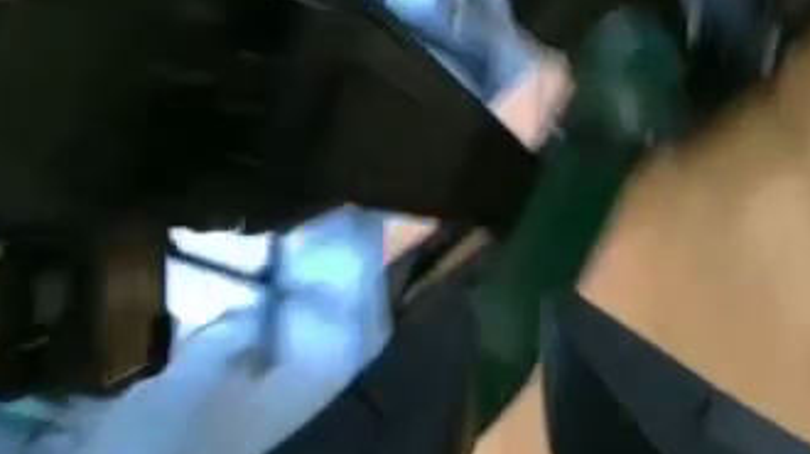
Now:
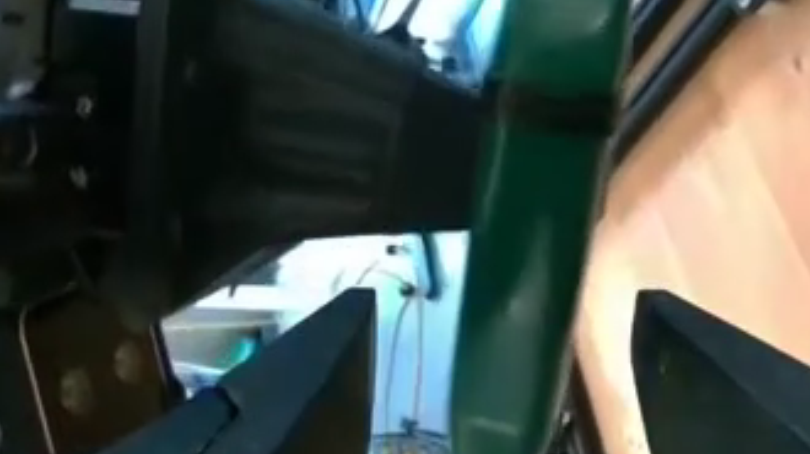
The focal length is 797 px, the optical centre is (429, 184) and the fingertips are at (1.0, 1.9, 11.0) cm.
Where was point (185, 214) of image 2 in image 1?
[311, 169]
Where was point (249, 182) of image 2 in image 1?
[347, 160]
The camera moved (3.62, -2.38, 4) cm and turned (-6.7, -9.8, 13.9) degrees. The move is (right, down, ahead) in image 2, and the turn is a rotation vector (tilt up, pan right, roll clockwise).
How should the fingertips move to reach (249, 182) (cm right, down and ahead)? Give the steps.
Same point in image 1: (347, 160)
Lens distortion: small
Corrected for the turn = (347, 160) rotated by (6.7, 9.8, -13.9) degrees = (468, 71)
Shift in x = 468 - 249 = 219 px
Pixels from centre = 468 - 429 = 39 px
Depth = (focal length × move right - pixels from centre × move ahead) / shift = (797 × 3.62 - 39 × 4) / 219 = (2885.14 - 156) / 219 = 2729.14 / 219 = 12.5 cm
Right of the camera = (x - centre x) × depth / focal length = (249 - 429) × 12.5 / 797 = -2.8 cm
Down from the camera = (y - centre y) × depth / focal length = (182 - 184) × 12.5 / 797 = 0.0 cm
From the fingertips = (right, down, depth) - fingertips = (-2.8, 0.0, 12.5) - (1.0, 1.9, 11.0) = (-3.8, -1.9, 1.5) cm
Between the fingers? no
